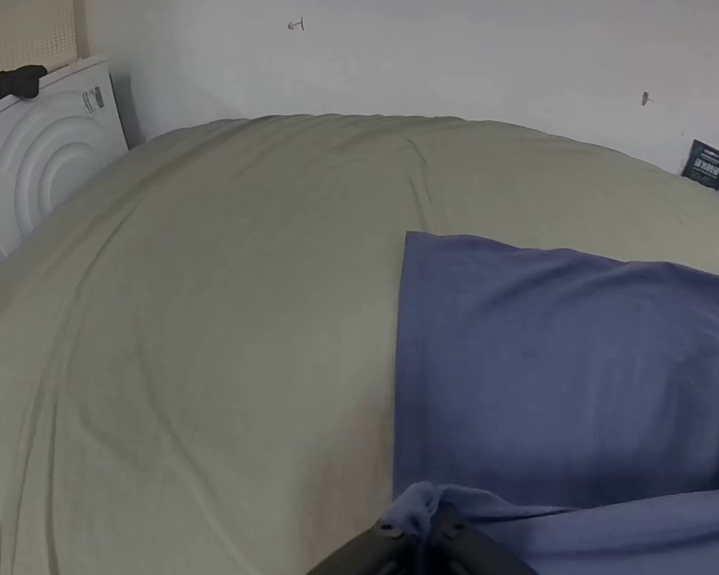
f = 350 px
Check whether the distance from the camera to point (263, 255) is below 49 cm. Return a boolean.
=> True
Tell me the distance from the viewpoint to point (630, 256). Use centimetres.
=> About 33.4 cm from the camera.
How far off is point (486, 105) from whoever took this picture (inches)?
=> Close to 33.1 in.
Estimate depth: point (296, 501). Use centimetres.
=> It's about 17.0 cm away.
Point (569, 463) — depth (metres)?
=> Maybe 0.167 m.
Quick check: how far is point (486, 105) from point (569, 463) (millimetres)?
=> My estimate is 936 mm.
